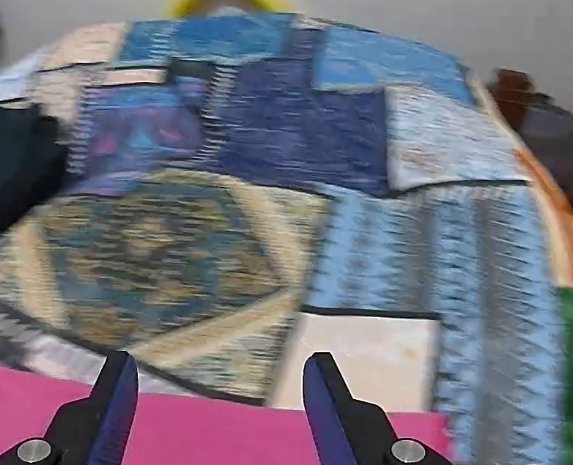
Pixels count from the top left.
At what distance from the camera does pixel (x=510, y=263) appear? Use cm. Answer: Around 30.3 centimeters.
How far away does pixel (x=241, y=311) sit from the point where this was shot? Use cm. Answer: Depth: 30.6 centimeters.
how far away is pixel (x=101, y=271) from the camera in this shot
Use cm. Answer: Pixel (x=101, y=271) sits about 30.8 centimeters away.
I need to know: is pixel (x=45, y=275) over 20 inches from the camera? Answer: no
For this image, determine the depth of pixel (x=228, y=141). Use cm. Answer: The depth is 48.2 centimeters.
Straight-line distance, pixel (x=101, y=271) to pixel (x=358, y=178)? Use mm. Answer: Looks like 247 millimeters.
